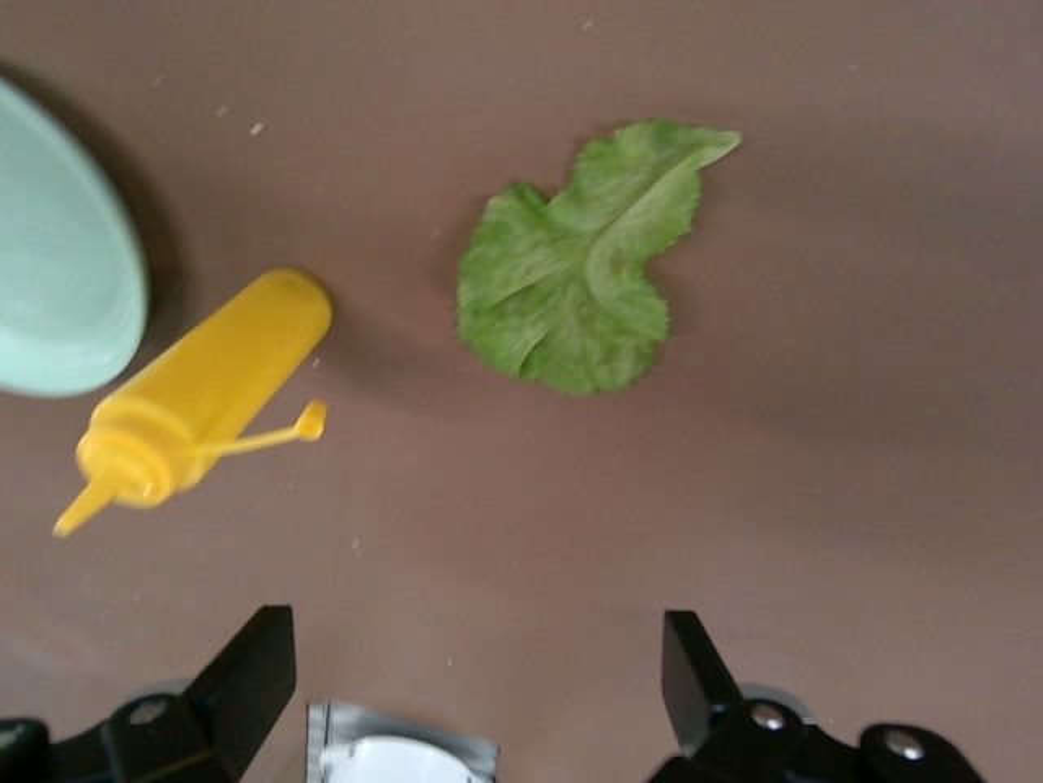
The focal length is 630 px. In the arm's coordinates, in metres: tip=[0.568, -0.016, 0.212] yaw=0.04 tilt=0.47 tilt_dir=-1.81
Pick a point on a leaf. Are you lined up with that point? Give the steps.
Leaf: pixel (559, 305)
Spot straight below the gripper: (554, 300)
Error right in the picture ≈ 0.002 m
Error up in the picture ≈ -0.003 m
Picture right, in the arm's axes = (cos(yaw), sin(yaw)) = (cos(0.04), sin(0.04)) = (0.999, 0.040)
Picture up, in the arm's axes = (-sin(yaw), cos(yaw)) = (-0.040, 0.999)
Move = error right × picture right + error up × picture up = 0.002 × (0.999, 0.040) + (-0.003) × (-0.040, 0.999) = (0.002, -0.003) m
Target = tip + move = (0.568, -0.016) + (0.002, -0.003) = (0.570, -0.019) m
Distance to move = √(0.002² + (-0.003)²) = 0.004 m
Lined up (within 0.02 m)? 0.004 < 0.02, so yes
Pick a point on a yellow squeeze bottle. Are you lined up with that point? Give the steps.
Yellow squeeze bottle: pixel (160, 431)
Spot straight below the gripper: (554, 300)
Error right in the picture ≈ -0.143 m
Error up in the picture ≈ -0.005 m
Picture right, in the arm's axes = (cos(yaw), sin(yaw)) = (cos(0.04), sin(0.04)) = (0.999, 0.040)
Picture up, in the arm's axes = (-sin(yaw), cos(yaw)) = (-0.040, 0.999)
Move = error right × picture right + error up × picture up = -0.143 × (0.999, 0.040) + (-0.005) × (-0.040, 0.999) = (-0.143, -0.011) m
Target = tip + move = (0.568, -0.016) + (-0.143, -0.011) = (0.425, -0.027) m
Distance to move = √((-0.143)² + (-0.011)²) = 0.143 m
Lined up (within 0.02 m)? 0.143 ≥ 0.02, so no
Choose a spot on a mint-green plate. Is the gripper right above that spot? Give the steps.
Mint-green plate: pixel (74, 289)
Spot straight below the gripper: (554, 300)
Error right in the picture ≈ -0.291 m
Error up in the picture ≈ -0.009 m
Picture right, in the arm's axes = (cos(yaw), sin(yaw)) = (cos(0.04), sin(0.04)) = (0.999, 0.040)
Picture up, in the arm's axes = (-sin(yaw), cos(yaw)) = (-0.040, 0.999)
Move = error right × picture right + error up × picture up = -0.291 × (0.999, 0.040) + (-0.009) × (-0.040, 0.999) = (-0.290, -0.021) m
Target = tip + move = (0.568, -0.016) + (-0.290, -0.021) = (0.278, -0.037) m
Distance to move = √((-0.290)² + (-0.021)²) = 0.291 m
Lined up (within 0.02 m)? 0.291 ≥ 0.02, so no
